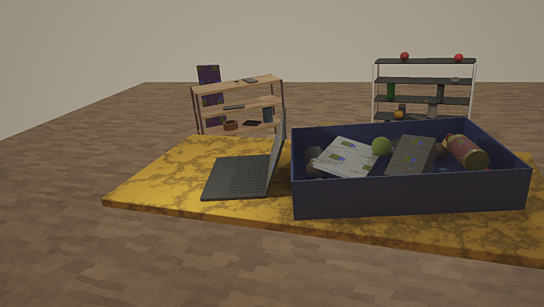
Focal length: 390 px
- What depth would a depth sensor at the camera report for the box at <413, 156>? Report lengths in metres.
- 1.11 metres
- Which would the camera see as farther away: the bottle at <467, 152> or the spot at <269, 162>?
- the spot at <269, 162>
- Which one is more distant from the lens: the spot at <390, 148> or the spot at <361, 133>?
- the spot at <361, 133>
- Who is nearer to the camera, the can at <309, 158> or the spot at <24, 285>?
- the can at <309, 158>
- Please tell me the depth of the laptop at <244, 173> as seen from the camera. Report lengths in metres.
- 1.32 metres
